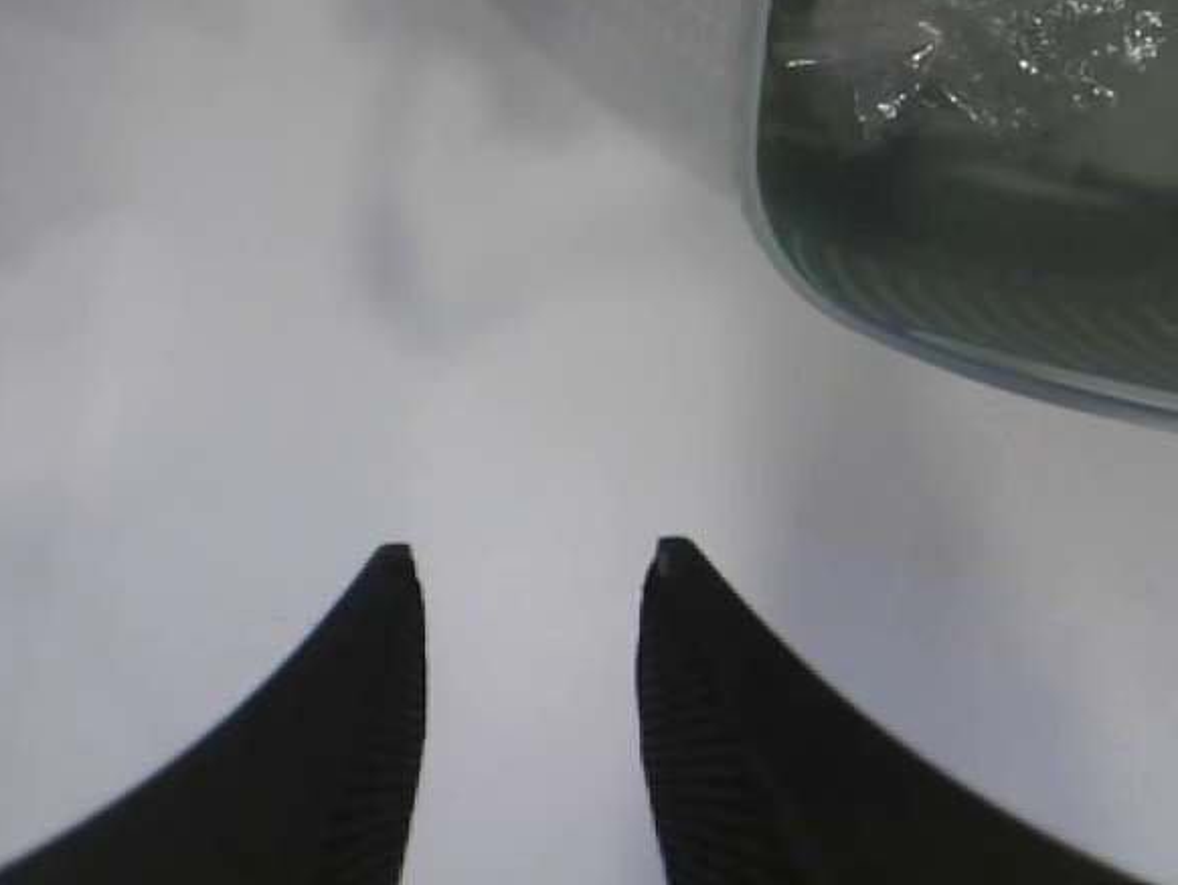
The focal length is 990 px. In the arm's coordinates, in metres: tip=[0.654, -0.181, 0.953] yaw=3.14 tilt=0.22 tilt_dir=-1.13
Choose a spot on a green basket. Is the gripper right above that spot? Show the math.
Green basket: at (936, 278)
Going straight down, the gripper lands at: (568, 326)
Offset right in the image ≈ 0.093 m
Offset up in the image ≈ 0.016 m
Image right, in the arm's axes = (cos(yaw), sin(yaw)) = (cos(3.14), sin(3.14)) = (-1.000, 0.002)
Image up, in the arm's axes = (-sin(yaw), cos(yaw)) = (-0.002, -1.000)
Move = offset right * image right + offset up * image up = 0.093 * (-1.000, 0.002) + 0.016 * (-0.002, -1.000) = (-0.093, -0.016) m
Goal = tip + move = (0.654, -0.181) + (-0.093, -0.016) = (0.561, -0.197) m
Distance to move = sqrt((-0.093)^2 + (-0.016)^2) = 0.094 m
Lined up (within 0.02 m)? 0.094 >= 0.02, so no
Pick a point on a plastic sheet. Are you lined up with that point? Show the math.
Plastic sheet: at (976, 35)
Going straight down, the gripper lands at: (568, 326)
Offset right in the image ≈ 0.093 m
Offset up in the image ≈ 0.073 m
Image right, in the arm's axes = (cos(yaw), sin(yaw)) = (cos(3.14), sin(3.14)) = (-1.000, 0.002)
Image up, in the arm's axes = (-sin(yaw), cos(yaw)) = (-0.002, -1.000)
Move = offset right * image right + offset up * image up = 0.093 * (-1.000, 0.002) + 0.073 * (-0.002, -1.000) = (-0.093, -0.073) m
Goal = tip + move = (0.654, -0.181) + (-0.093, -0.073) = (0.561, -0.254) m
Distance to move = sqrt((-0.093)^2 + (-0.073)^2) = 0.118 m
Lined up (within 0.02 m)? 0.118 >= 0.02, so no
